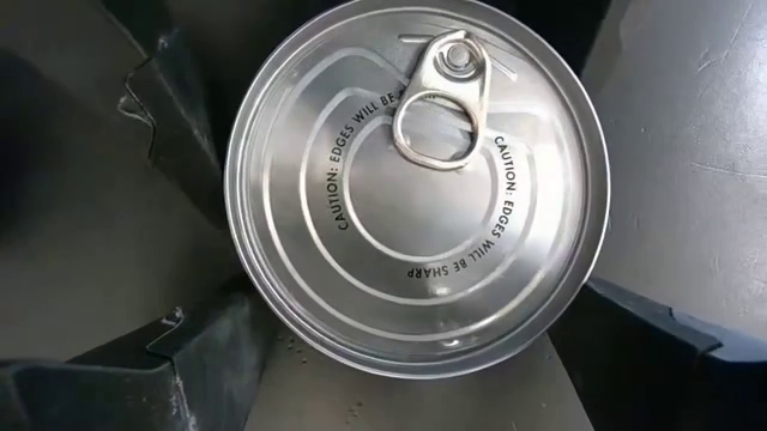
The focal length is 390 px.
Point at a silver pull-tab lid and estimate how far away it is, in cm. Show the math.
Position in the image: (451, 76)
Edge pixels: (423, 165), (474, 38)
Apparent span = sqrt((474 - 423)**2 + (165 - 38)**2) = 137 px
Physical span ~ 3.0 cm
Depth = focal length * physical span / apparent span = 390 * 3.0 / 137 = 8.5 cm
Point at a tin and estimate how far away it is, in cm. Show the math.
Position in the image: (416, 187)
Edge pixels: (225, 189), (609, 189)
Apparent span = 609 - 225 = 384 px
Physical span ~ 8.3 cm
Depth = focal length * physical span / apparent span = 390 * 8.3 / 384 = 8.4 cm
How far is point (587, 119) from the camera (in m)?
0.084
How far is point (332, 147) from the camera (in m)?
0.086
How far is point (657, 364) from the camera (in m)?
0.066
